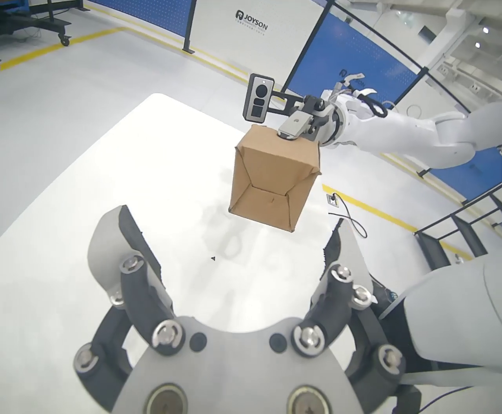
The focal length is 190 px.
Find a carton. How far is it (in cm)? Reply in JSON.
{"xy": [274, 177], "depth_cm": 17.8}
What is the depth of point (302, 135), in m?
0.221
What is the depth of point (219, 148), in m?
0.510
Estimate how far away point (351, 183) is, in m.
2.086
